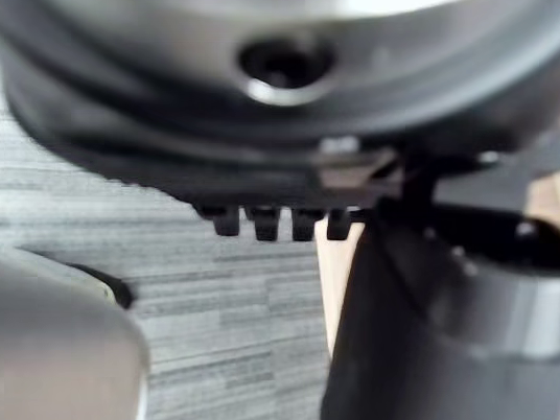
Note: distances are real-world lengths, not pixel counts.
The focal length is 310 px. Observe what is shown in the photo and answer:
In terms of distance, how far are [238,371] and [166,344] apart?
0.132 m

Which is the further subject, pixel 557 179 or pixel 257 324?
pixel 257 324

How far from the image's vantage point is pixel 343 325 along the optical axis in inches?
2.55

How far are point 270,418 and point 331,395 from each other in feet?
1.836

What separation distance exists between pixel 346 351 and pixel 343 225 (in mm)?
48

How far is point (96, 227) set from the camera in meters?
0.512

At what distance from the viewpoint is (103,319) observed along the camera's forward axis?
159 mm

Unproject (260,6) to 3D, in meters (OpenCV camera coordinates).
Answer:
(-0.002, -0.025, 0.043)

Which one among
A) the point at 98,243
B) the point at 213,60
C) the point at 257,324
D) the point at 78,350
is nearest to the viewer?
the point at 213,60

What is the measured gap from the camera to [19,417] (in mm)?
109

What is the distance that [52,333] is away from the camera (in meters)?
0.128

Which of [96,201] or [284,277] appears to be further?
[284,277]

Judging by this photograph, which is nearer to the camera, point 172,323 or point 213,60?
point 213,60

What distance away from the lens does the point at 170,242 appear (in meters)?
0.543

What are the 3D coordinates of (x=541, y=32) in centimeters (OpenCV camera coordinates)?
(3.4, -2.3, 4.3)

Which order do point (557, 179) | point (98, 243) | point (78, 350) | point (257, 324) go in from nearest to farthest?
point (78, 350), point (557, 179), point (98, 243), point (257, 324)

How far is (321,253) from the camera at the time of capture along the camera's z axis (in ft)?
2.071

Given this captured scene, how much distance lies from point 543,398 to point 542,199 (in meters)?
0.274

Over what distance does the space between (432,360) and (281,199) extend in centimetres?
4.4

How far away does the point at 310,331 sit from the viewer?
583 mm

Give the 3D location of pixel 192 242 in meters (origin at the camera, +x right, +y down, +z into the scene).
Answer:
(-0.155, 0.061, 0.556)

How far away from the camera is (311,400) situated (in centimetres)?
54.8

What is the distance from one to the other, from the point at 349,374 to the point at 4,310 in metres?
0.127
